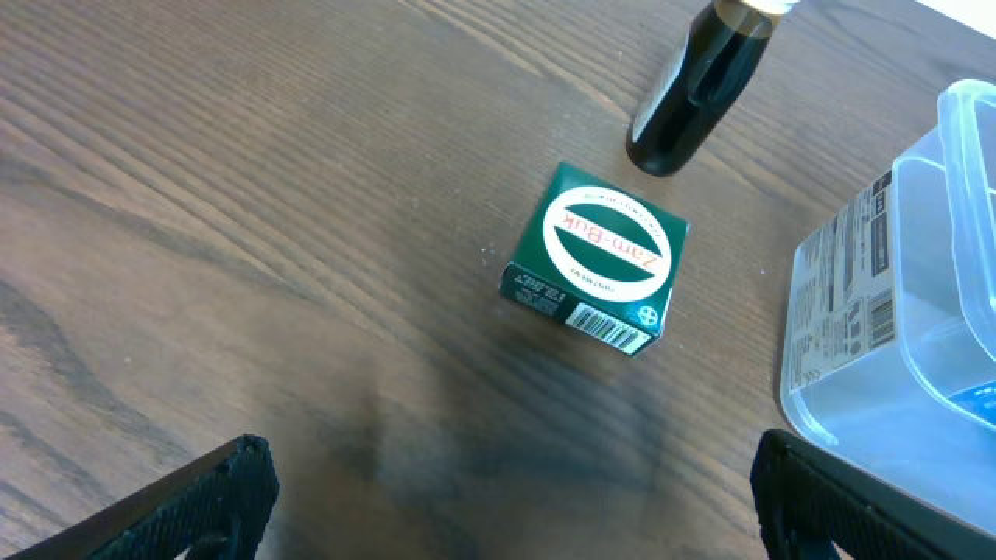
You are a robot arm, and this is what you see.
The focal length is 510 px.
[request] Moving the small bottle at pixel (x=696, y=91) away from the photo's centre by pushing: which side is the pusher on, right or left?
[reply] left
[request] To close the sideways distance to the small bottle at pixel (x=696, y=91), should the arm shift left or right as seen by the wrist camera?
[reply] right
